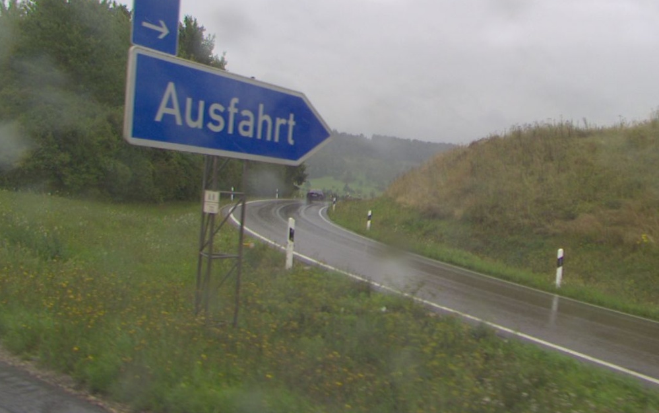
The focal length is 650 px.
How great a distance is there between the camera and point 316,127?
9.03 m

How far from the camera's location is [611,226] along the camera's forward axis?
2146 cm

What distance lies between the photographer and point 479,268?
1933cm

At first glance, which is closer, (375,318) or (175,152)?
(175,152)

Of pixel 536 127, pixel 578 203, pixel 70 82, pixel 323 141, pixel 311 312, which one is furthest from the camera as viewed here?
pixel 536 127

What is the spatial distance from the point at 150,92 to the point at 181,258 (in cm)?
949

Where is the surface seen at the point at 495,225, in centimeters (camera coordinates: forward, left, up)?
(2734, -715, -75)

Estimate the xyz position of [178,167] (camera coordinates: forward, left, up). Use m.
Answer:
(7.41, 1.64, 0.41)

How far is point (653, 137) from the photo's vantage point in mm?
27399

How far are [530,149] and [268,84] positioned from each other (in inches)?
1158

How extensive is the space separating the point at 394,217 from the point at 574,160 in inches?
513

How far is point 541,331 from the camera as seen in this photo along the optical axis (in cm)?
916

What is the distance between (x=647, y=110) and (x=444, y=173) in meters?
15.3

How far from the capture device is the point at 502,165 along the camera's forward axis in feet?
115

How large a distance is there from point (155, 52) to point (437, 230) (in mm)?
25143

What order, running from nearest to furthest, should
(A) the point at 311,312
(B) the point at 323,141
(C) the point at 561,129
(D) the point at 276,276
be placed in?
(A) the point at 311,312 < (B) the point at 323,141 < (D) the point at 276,276 < (C) the point at 561,129

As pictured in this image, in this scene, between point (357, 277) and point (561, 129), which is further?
point (561, 129)

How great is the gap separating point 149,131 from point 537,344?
16.1 feet

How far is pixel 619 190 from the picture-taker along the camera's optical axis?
79.7 ft

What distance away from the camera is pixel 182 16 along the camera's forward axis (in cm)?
721

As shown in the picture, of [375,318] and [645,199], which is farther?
[645,199]

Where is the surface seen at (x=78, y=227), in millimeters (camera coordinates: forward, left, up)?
(6824, 2480, -203)

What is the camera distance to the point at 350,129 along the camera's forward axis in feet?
29.0
